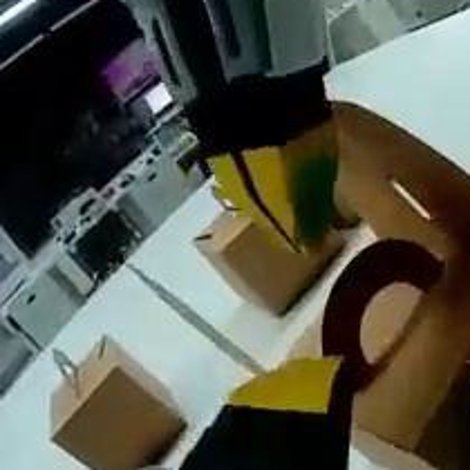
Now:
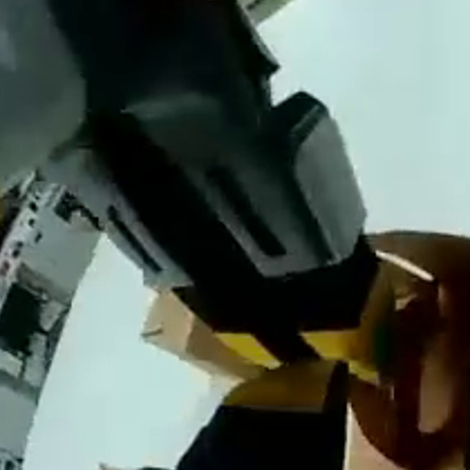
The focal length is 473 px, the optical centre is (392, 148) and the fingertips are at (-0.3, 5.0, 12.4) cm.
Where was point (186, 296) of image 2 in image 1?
[192, 109]
